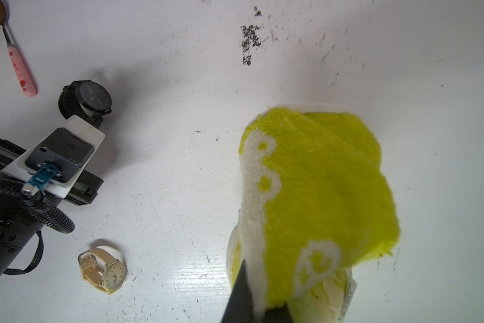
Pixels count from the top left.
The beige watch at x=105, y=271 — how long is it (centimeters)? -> Roughly 7.8cm.
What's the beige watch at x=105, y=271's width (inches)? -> Somewhere near 2.0in.
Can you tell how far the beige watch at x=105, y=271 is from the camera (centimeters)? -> About 27.4cm from the camera.
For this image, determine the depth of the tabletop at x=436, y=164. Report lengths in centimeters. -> Depth: 22.1cm.
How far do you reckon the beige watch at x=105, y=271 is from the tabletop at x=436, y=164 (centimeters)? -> approx 43.2cm
